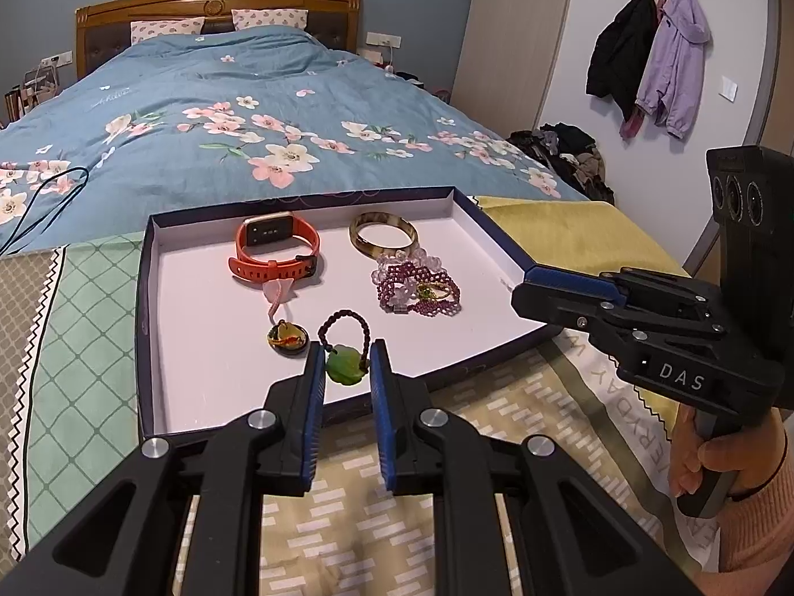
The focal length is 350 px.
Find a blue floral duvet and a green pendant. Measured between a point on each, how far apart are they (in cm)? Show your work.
Blue floral duvet: pixel (184, 122), depth: about 59.1 cm
Green pendant: pixel (342, 364), depth: about 12.4 cm
Difference in the image plane: about 43.6 cm
Depth difference = 59.1 - 12.4 = 46.7 cm
Straight-line distance = sqrt(difference in the image plane^2 + depth difference^2) = sqrt(43.6^2 + 46.7^2) = 63.9 cm
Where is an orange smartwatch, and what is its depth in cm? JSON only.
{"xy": [273, 227], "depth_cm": 27.9}
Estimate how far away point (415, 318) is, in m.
0.247
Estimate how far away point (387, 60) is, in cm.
217.2
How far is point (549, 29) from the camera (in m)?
1.448
